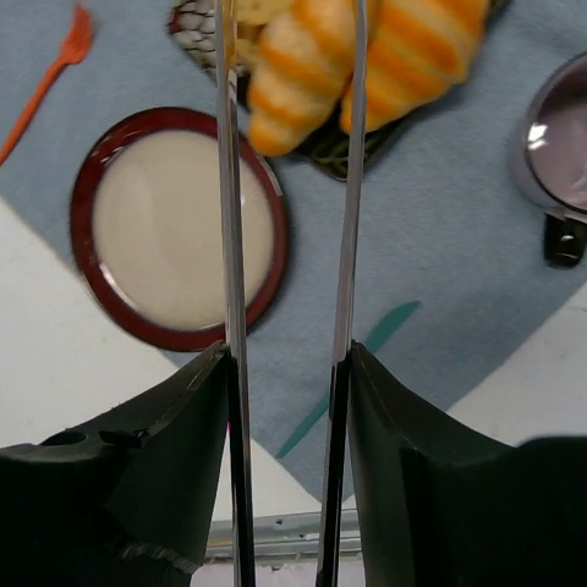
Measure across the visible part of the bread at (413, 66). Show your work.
Real size ≈ 6.2 cm
Edges: (368, 66), (468, 66)
Size in pixels = 468 - 368 = 100 px
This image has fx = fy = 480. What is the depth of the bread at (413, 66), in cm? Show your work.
Depth = focal length × real size / size in pixels = 480 × 6.2 / 100 = 29.8 cm
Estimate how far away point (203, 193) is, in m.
0.400
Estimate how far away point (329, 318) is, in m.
0.399
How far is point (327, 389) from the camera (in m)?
0.412
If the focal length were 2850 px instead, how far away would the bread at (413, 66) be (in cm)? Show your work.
Depth = focal length × real size / size in pixels = 2850 × 6.2 / 100 = 176.7 cm
